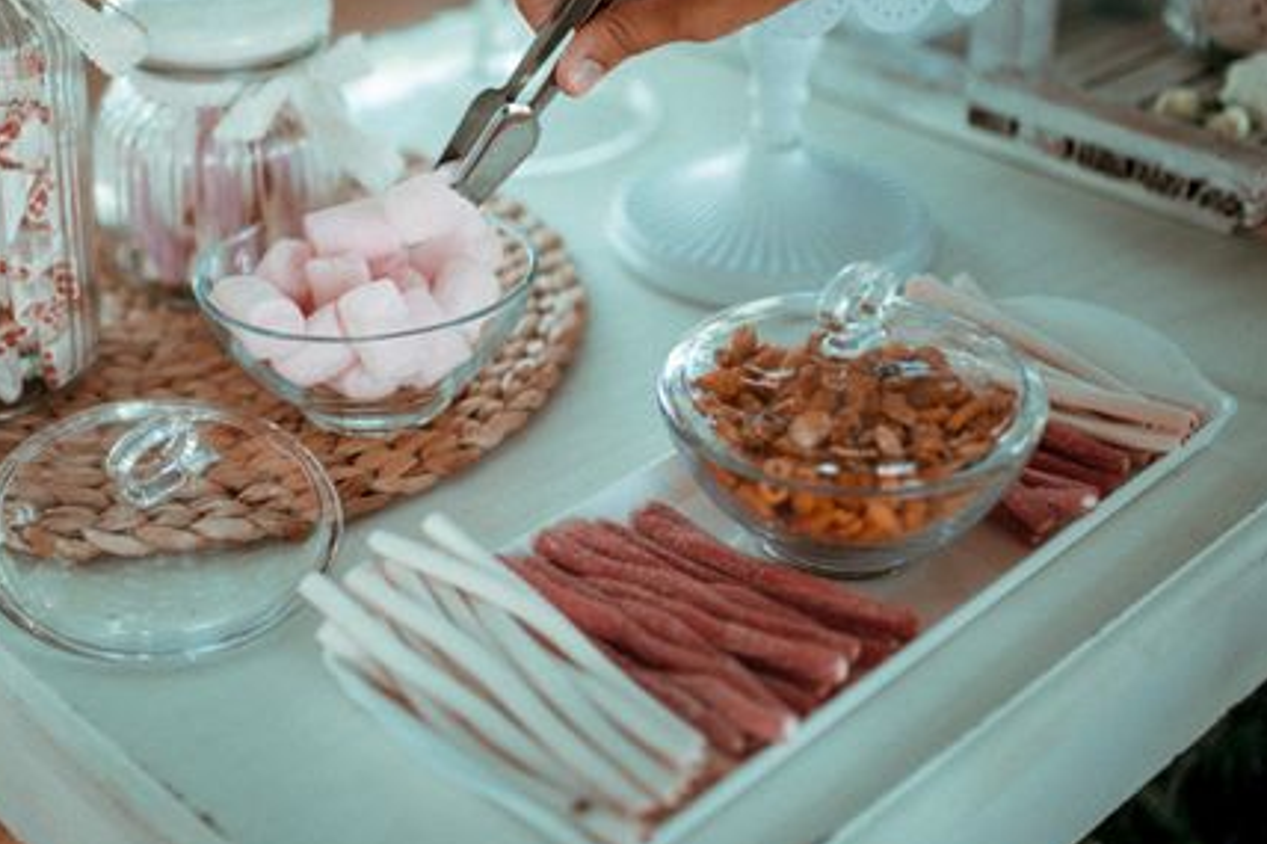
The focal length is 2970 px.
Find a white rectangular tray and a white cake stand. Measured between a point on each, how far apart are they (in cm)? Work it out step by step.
White rectangular tray: pixel (922, 581), depth ≈ 112.6 cm
White cake stand: pixel (777, 167), depth ≈ 140.3 cm
Difference in the image plane ≈ 16.9 cm
Depth difference = 140.3 − 112.6 = 27.7 cm
Total distance = √(difference in the image plane² + depth difference²) = √(16.9² + 27.7²) = 32.4 cm
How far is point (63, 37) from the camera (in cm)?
123.2
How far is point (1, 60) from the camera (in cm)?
120.0
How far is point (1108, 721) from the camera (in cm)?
113.3
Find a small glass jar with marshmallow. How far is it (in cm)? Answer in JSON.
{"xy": [226, 105], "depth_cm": 130.3}
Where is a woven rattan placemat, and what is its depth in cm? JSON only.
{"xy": [125, 368], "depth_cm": 128.6}
